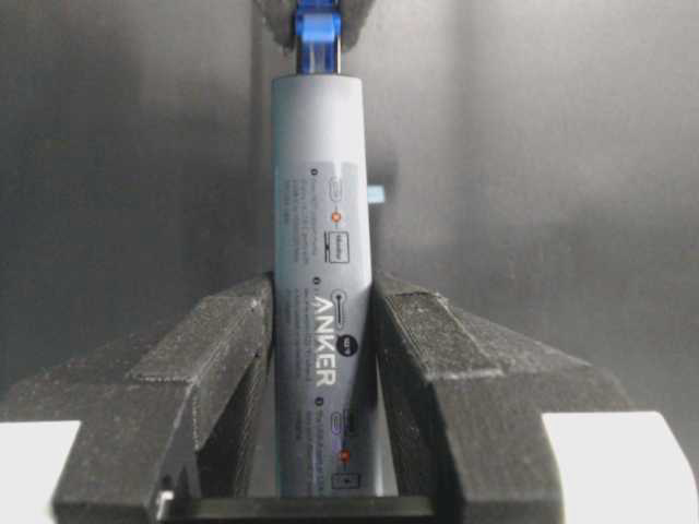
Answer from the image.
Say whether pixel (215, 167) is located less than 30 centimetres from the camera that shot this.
yes
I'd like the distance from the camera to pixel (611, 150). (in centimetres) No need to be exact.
17 centimetres
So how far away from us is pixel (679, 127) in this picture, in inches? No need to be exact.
7 inches
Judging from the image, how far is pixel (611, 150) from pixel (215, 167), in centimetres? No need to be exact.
9 centimetres
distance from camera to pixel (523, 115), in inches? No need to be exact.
7 inches
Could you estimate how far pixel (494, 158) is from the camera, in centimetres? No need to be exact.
16 centimetres
